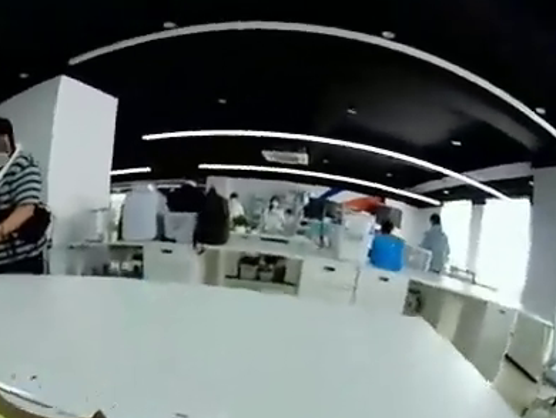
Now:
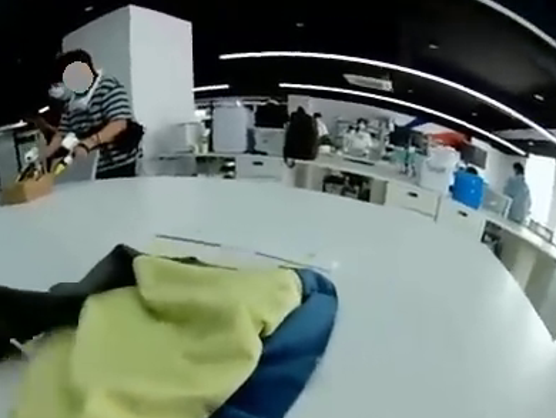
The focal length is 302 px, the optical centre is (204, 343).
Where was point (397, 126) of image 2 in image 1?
[311, 198]
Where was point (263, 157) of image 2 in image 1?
[172, 245]
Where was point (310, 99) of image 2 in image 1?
[227, 179]
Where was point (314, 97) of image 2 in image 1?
[231, 177]
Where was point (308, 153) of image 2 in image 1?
[219, 238]
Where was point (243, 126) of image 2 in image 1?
[153, 211]
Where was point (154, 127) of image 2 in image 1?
[68, 212]
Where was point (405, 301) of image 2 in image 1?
out of view
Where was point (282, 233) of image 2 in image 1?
[151, 371]
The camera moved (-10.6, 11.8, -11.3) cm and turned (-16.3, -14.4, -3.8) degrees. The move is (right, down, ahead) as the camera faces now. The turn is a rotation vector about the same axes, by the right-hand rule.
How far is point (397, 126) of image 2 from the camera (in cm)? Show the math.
In image 1: (311, 198)
Lens distortion: too large to triangulate
Depth: about 355.9 cm
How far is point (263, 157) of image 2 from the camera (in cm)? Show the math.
In image 1: (172, 245)
Lens distortion: too large to triangulate
Depth: about 189.7 cm
